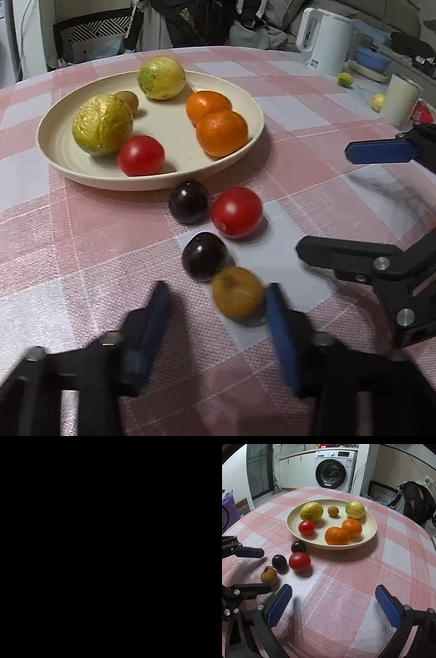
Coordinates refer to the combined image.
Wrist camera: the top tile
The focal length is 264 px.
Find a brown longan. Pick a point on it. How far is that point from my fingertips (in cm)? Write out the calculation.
Where the fingertips would meet: pixel (217, 289), depth ≈ 13.1 cm
Brown longan: pixel (238, 294), depth ≈ 12.0 cm
Ahead = object depth − fingertip depth = 12.0 − 13.1 = -1.1 cm
Right of the fingertips ≈ 1.0 cm
Down from the fingertips ≈ 0.0 cm
Total distance = √(ahead² + right² + down²) = √((-1.1)² + 1.0² + 0.0²) = 1.5 cm
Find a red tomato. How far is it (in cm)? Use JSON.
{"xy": [237, 212], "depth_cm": 14.9}
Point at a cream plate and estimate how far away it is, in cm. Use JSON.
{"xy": [62, 157], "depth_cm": 18.9}
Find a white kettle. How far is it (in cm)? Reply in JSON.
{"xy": [327, 40], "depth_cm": 72.6}
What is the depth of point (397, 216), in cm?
19.2
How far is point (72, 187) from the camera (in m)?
0.171
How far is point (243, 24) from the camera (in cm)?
111.7
